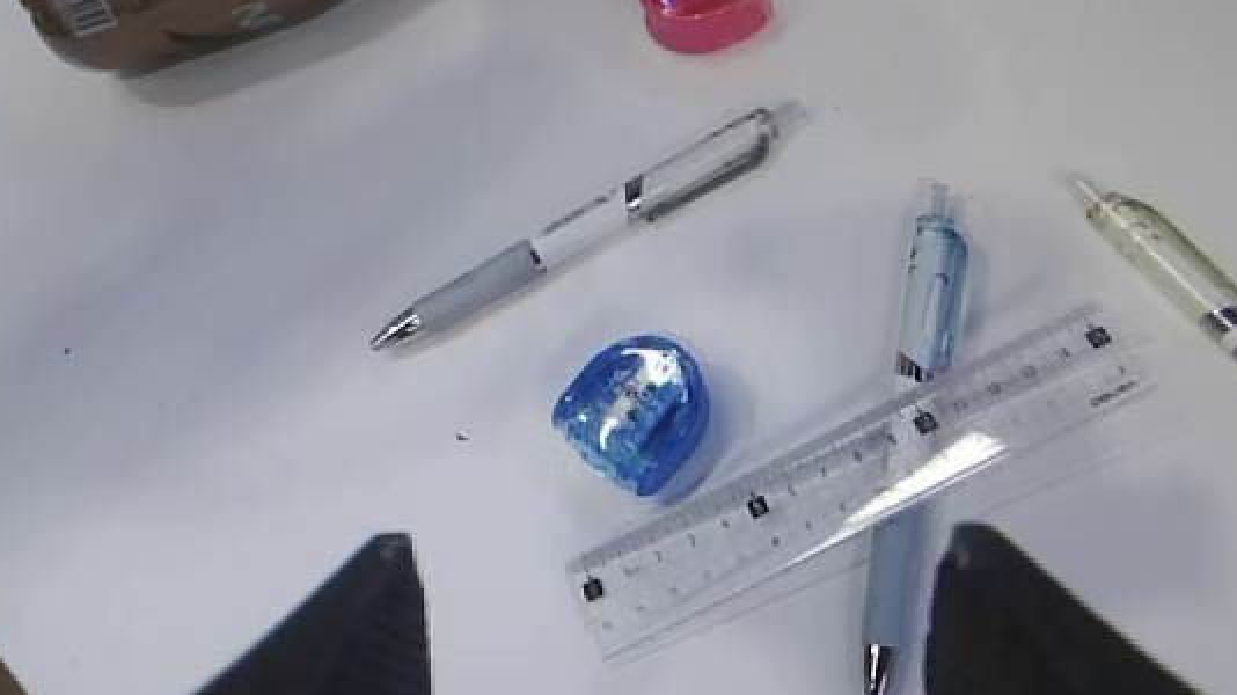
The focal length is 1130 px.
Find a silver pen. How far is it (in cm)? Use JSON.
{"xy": [730, 151], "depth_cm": 34.7}
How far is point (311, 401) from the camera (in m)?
0.34
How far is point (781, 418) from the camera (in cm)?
31.8
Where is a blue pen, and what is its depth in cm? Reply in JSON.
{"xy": [937, 255], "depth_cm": 32.3}
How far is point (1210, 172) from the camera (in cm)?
33.0
